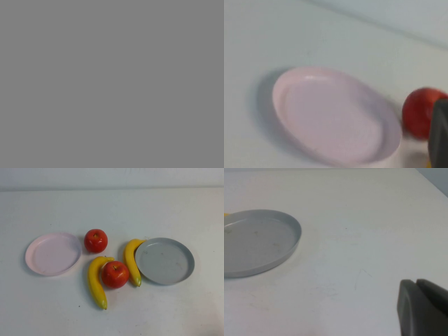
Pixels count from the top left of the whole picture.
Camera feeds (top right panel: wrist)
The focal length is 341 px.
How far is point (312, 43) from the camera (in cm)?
64.4
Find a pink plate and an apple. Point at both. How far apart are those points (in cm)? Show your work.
Pink plate: at (334, 116), depth ~ 48.7 cm
Apple: at (421, 111), depth ~ 49.6 cm
Gap in the image plane ~ 12.6 cm
Depth gap = 49.6 - 48.7 = 0.9 cm
Straight-line distance = sqrt(gap in the image plane**2 + depth gap**2) = sqrt(12.6**2 + 0.9**2) = 12.6 cm
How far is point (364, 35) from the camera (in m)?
0.771
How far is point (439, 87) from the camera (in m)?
0.704
